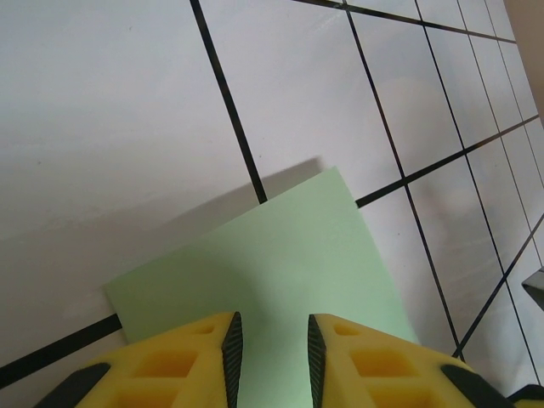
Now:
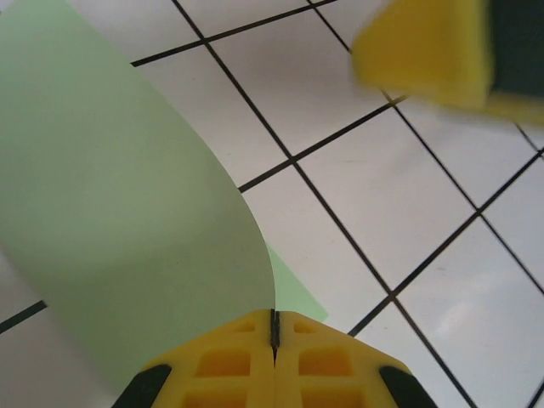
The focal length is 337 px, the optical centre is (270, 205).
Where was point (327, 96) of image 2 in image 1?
[475, 266]
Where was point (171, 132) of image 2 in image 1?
[388, 316]
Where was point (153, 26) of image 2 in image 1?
[368, 150]
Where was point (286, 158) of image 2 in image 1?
[455, 347]
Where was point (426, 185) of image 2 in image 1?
[523, 373]
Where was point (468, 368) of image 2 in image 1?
out of view
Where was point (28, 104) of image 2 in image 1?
[263, 266]
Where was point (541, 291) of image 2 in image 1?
out of view
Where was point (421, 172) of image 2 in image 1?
[520, 357]
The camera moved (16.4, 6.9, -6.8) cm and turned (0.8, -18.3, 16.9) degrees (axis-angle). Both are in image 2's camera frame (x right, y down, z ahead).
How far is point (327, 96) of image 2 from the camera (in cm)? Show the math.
Same point in image 1: (475, 266)
Lens distortion: small
With the camera's turn undone = (475, 266) rotated by (-0.8, 18.3, -16.9) degrees = (680, 189)
Disparity in x = 680 - 327 = 353 px
Pixels from centre = 680 - 270 = 410 px
Depth = (focal length * move right - pixels from centre * move ahead) / disparity = (337 * 16.4 - 410 * (-6.8)) / 353 = (5526.8 - (-2788)) / 353 = 8314.8 / 353 = 23.6 cm
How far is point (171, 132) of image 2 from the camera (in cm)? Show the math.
Same point in image 1: (388, 316)
Lens distortion: small
With the camera's turn undone = (388, 316) rotated by (-0.8, 18.3, -16.9) degrees = (566, 279)
Disparity in x = 566 - 171 = 395 px
Pixels from centre = 566 - 270 = 296 px
Depth = (focal length * move right - pixels from centre * move ahead) / disparity = (337 * 16.4 - 296 * (-6.8)) / 395 = (5526.8 - (-2012.8)) / 395 = 7539.6 / 395 = 19.1 cm
